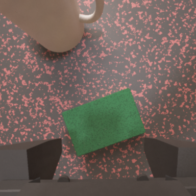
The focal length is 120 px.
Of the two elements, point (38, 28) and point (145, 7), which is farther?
point (145, 7)

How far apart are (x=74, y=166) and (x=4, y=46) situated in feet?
0.801

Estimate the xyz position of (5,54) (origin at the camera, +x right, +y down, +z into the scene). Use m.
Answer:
(-0.162, -0.076, 0.213)

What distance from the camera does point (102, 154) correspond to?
196 millimetres

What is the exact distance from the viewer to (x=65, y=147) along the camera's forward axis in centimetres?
20.3

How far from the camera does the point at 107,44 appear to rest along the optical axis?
19.5 centimetres

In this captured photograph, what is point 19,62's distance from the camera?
0.691 ft

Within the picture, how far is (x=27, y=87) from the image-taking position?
0.686ft

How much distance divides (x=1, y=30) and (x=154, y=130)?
1.033ft

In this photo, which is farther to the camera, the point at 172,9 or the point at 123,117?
the point at 172,9

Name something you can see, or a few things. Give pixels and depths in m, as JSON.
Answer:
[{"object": "mug", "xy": [49, 20], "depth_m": 0.129}, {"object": "sponge", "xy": [103, 122], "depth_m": 0.165}]

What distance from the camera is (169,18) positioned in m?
0.185

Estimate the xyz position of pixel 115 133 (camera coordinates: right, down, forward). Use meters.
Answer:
(0.025, 0.050, 0.163)

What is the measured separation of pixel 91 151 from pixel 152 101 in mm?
125

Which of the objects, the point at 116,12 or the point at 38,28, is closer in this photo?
the point at 38,28

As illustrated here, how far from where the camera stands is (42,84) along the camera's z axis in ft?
0.678

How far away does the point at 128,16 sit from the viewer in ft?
0.629

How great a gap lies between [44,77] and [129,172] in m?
0.217
